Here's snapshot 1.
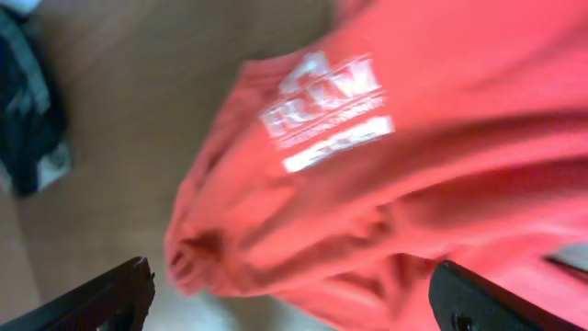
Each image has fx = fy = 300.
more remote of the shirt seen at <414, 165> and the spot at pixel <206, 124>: the spot at pixel <206, 124>
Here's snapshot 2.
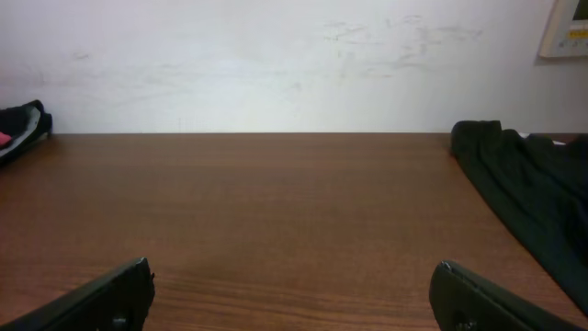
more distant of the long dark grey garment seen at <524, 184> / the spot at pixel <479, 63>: the spot at pixel <479, 63>
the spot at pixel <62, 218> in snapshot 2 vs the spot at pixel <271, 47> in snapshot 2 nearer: the spot at pixel <62, 218> in snapshot 2
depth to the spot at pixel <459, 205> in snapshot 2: 0.392 m
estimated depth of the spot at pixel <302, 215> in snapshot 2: 0.393 m
